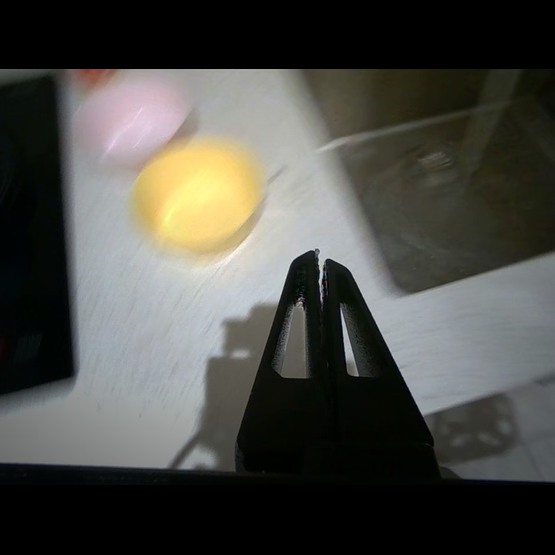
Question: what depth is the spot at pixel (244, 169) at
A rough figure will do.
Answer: Approx. 367 mm

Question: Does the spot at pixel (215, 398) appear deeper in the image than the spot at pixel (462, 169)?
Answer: No

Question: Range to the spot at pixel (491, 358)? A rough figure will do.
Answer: Approx. 314 mm

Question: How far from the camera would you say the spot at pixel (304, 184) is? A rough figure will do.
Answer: Approx. 403 mm

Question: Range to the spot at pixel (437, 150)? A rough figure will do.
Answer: Approx. 426 mm

